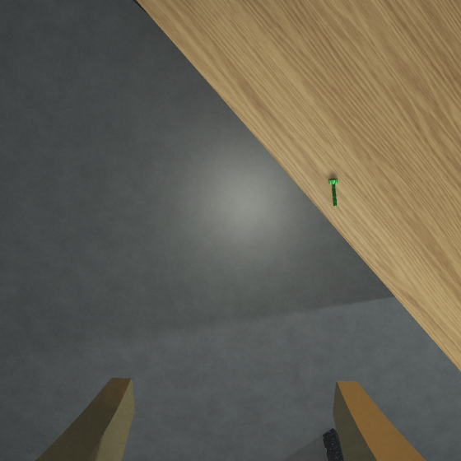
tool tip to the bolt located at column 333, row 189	300 mm.
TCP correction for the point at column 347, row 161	Right 113 mm / up 36 mm.
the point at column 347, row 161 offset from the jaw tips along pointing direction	289 mm.
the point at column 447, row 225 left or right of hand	Right.
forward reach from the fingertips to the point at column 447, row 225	290 mm.
